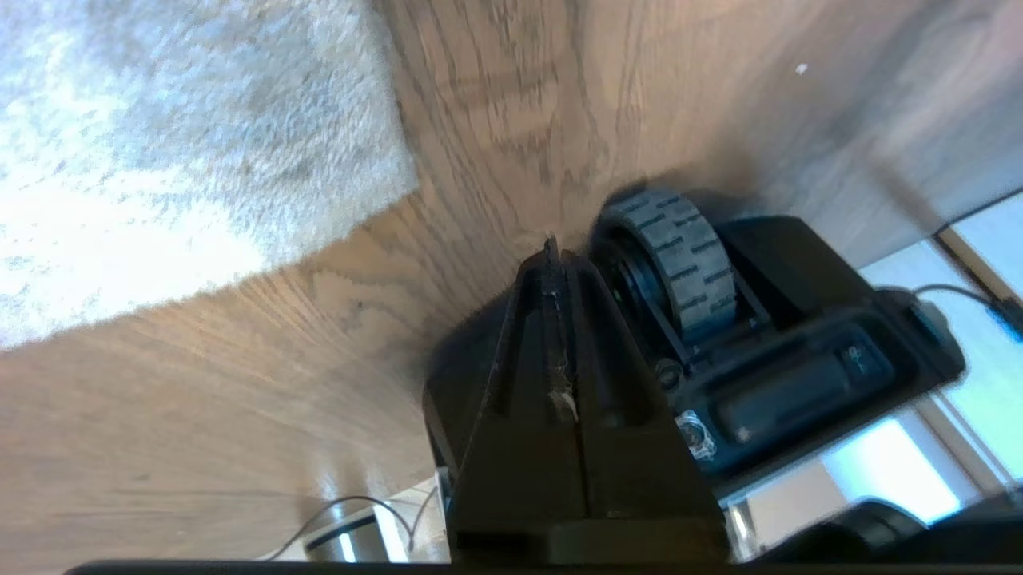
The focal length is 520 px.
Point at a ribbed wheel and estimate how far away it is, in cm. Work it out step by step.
Location: (662, 220)
Edge pixels: (658, 272), (713, 229)
Apparent span = √((713 - 658)² + (272 - 229)²) = 70 px
Actual span ≈ 5.6 cm
Distance = focal length × actual span / apparent span = 520 × 5.6 / 70 = 41.6 cm
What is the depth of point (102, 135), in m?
0.214
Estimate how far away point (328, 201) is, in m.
0.314
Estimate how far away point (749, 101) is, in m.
0.454
